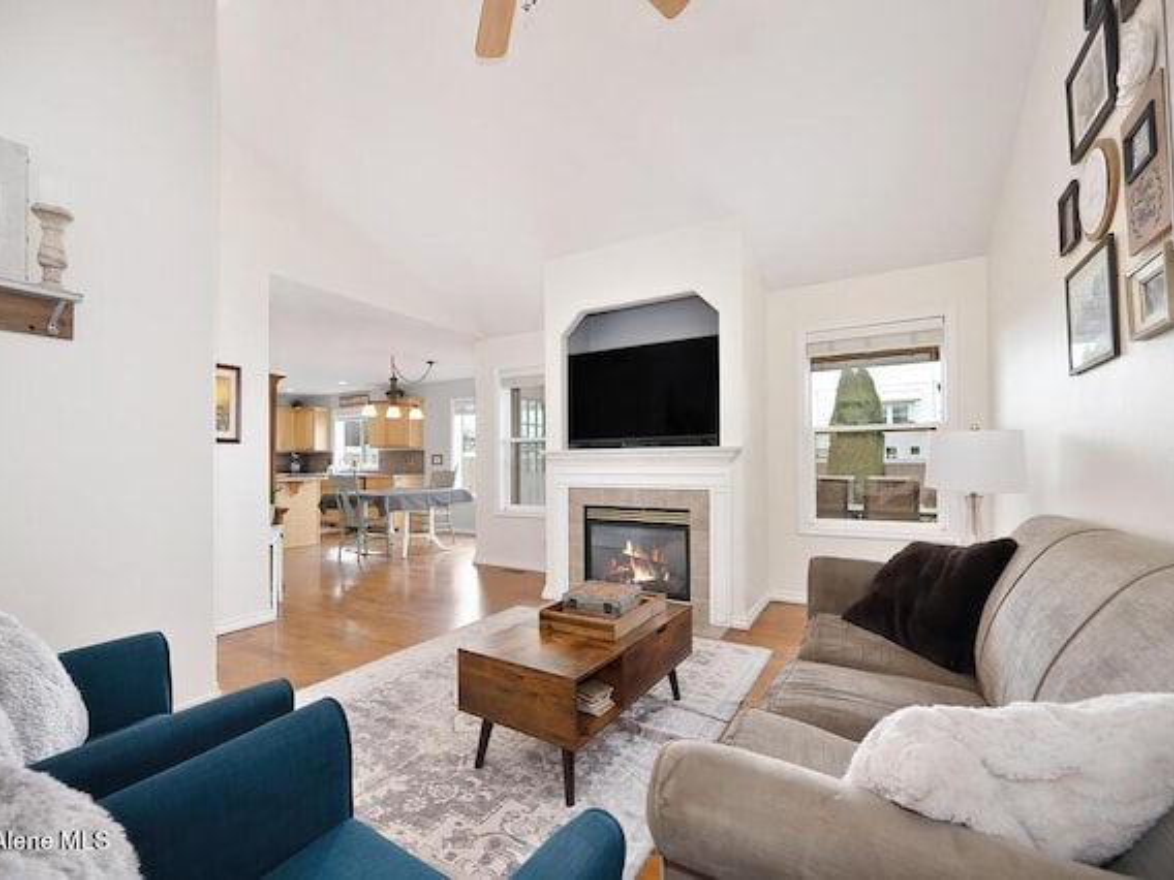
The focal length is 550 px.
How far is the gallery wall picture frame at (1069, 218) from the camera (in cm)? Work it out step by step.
Endpoints: (1068, 183), (1070, 253)
Physical size ≈ 26.4 cm
Size in pixels = √((1070 - 1068)² + (253 - 183)²) = 70 px
Depth = focal length × physical size / size in pixels = 550 × 26.4 / 70 = 207.4 cm
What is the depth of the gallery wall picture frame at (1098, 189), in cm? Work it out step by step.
Endpoints: (1100, 138), (1095, 240)
Physical size ≈ 33.0 cm
Size in pixels = √((1100 - 1095)² + (240 - 138)²) = 102 px
Depth = focal length × physical size / size in pixels = 550 × 33.0 / 102 = 177.9 cm
